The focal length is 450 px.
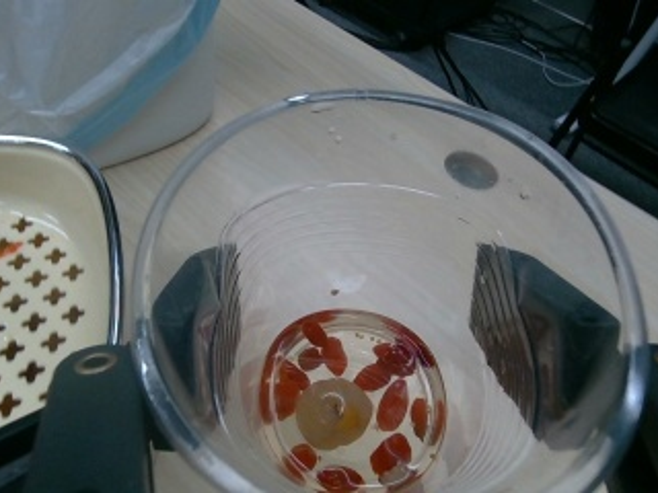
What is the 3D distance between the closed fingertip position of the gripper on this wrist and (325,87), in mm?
373

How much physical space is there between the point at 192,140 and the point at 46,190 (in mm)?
209

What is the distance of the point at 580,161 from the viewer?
1510 millimetres

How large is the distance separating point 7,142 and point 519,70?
200.4 cm

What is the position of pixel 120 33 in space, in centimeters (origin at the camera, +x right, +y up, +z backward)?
(-11.8, 12.0, -24.7)

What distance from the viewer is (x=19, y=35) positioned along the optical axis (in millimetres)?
224

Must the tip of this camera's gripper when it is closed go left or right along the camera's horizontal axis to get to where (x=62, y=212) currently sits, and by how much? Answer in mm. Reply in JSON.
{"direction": "left", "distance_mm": 112}

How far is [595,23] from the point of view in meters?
1.910

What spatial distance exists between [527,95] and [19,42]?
1.816m

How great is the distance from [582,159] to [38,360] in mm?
1703

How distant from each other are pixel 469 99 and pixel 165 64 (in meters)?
1.553

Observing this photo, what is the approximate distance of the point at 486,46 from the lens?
75.49 inches

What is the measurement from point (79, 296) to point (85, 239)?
2.3 cm

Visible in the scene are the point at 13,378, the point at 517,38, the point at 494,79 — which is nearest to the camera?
the point at 13,378

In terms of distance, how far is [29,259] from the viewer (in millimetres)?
167

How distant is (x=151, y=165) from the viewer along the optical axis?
13.65 inches

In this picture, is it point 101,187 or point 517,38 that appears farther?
point 517,38

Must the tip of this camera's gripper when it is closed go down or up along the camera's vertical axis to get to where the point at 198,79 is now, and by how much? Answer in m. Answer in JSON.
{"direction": "up", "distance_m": 0.134}

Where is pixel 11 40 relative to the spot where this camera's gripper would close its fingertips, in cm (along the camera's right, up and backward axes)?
(-17.0, 11.3, -11.2)

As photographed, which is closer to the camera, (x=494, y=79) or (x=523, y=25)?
(x=494, y=79)

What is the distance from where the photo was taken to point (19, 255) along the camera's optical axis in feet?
0.549

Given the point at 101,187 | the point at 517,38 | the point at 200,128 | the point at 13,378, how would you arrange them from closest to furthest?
the point at 13,378, the point at 101,187, the point at 200,128, the point at 517,38

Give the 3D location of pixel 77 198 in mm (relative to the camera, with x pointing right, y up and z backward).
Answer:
(-96, 19, -168)

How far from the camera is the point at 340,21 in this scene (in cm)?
183.7

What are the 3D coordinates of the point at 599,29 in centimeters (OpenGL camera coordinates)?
(113.5, 91.2, -189.1)

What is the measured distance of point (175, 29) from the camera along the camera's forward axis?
26.4 centimetres

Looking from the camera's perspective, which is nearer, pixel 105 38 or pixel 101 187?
pixel 101 187
